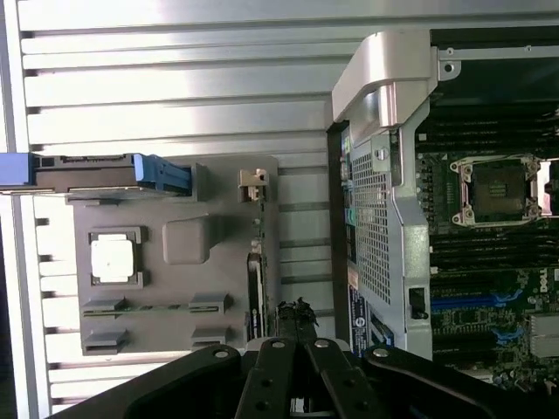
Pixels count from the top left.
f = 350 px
**Question:** Would a finger opening of 100 millimeters be wide enough for the CPU socket at (498, 183)?
**Answer:** yes

**Question:** answer left or right: which way must the CPU socket at (498, 183) move to be horizontally centred in the image?
**Answer:** left

**Question:** Should the motherboard at (487, 163) be moved right or left so that it lands in the horizontal middle of the photo?
**Answer:** left

